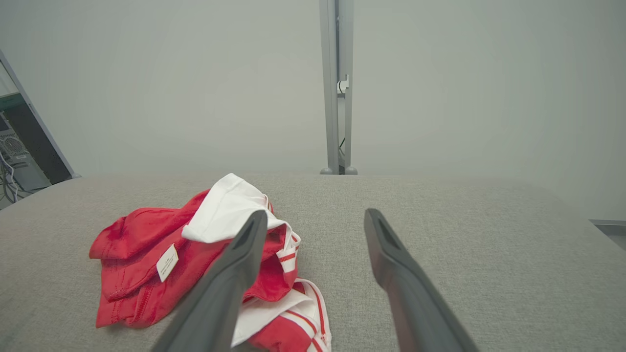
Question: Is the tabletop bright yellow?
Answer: No, the surface is grey.

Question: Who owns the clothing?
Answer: The photo can't tell me who owns it.

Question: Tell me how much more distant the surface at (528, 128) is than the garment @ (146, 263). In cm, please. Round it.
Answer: 36 cm

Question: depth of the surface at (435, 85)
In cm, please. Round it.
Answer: 59 cm

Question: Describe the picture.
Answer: A crumpled red and white garment lies on a grey surface beside two dark gripper fingers, with pale panels and a metal post behind.

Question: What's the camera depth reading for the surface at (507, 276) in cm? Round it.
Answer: 24 cm

